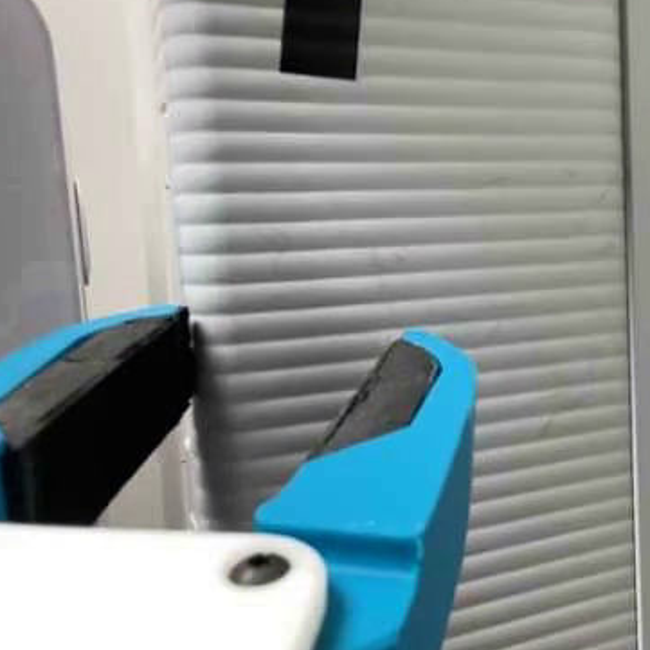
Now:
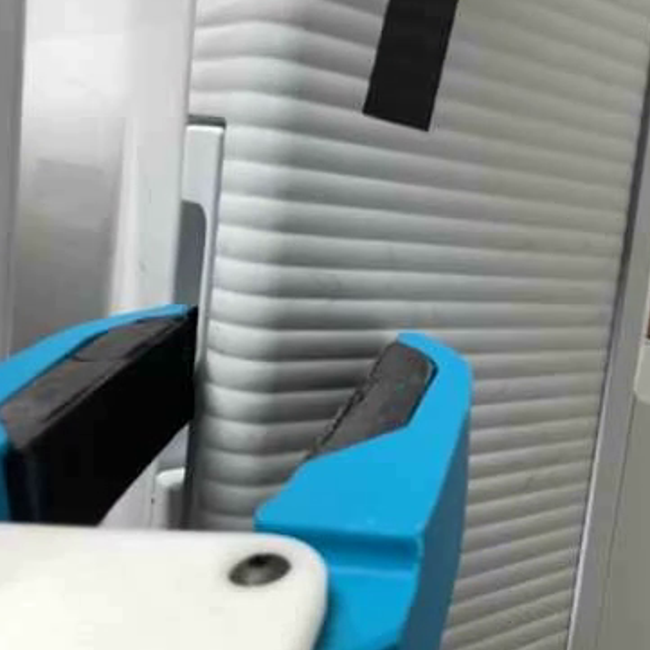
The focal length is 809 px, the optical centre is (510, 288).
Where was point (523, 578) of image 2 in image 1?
[562, 529]
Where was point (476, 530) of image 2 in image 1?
[487, 478]
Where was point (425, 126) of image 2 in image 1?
[352, 76]
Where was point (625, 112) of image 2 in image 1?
[597, 30]
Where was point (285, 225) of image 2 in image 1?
[222, 187]
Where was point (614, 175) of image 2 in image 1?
[596, 98]
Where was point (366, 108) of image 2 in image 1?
[283, 67]
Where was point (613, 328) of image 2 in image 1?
[627, 260]
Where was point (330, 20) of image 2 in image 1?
out of view
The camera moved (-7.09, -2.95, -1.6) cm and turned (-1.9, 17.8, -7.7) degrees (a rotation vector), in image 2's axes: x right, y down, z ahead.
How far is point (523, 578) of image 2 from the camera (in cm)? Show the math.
In image 1: (562, 529)
Lens distortion: small
Without the rotation = (562, 529) rotated by (1.9, -17.8, 7.7) degrees = (275, 495)
Shift in x = 275 - 523 = -248 px
Pixels from centre = 275 - 510 = -235 px
Depth = (focal length · move right - pixels from centre · move ahead) / shift = (809 · (-7.09) - (-235) · (-1.6)) / (-248) = (-5735.81 - 376) / (-248) = -6111.81 / (-248) = 24.6 cm
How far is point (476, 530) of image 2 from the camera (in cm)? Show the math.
In image 1: (487, 478)
Lens distortion: small
Without the rotation = (487, 478) rotated by (1.9, -17.8, 7.7) degrees = (201, 438)
Shift in x = 201 - 476 = -275 px
Pixels from centre = 201 - 510 = -309 px
Depth = (focal length · move right - pixels from centre · move ahead) / shift = (809 · (-7.09) - (-309) · (-1.6)) / (-275) = (-5735.81 - 494.4) / (-275) = -6230.21 / (-275) = 22.7 cm
